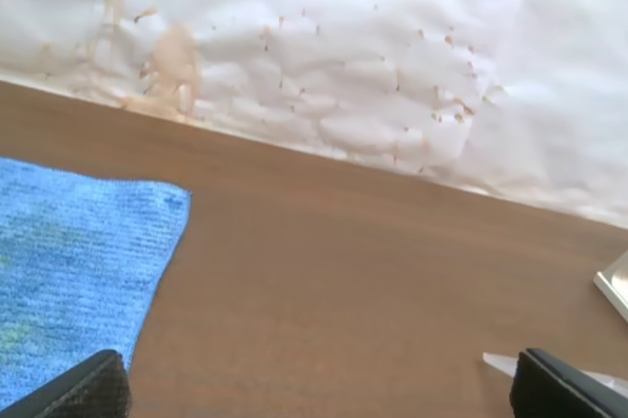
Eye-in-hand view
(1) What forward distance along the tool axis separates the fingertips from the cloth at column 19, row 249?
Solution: 7.7in
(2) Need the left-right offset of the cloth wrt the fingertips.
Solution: 8.6in to the left
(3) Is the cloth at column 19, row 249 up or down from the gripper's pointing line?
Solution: down
